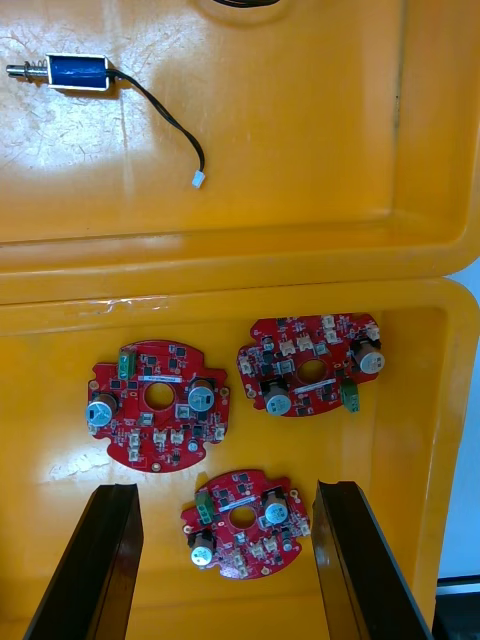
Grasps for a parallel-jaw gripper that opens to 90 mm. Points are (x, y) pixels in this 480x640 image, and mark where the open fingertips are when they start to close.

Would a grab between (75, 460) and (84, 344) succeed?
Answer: No

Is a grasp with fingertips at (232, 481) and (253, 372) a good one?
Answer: No

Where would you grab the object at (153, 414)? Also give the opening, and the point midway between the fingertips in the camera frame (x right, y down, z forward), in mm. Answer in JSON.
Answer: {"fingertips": [[100, 456], [131, 342]], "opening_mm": 89, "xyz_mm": [-75, 60, 257]}

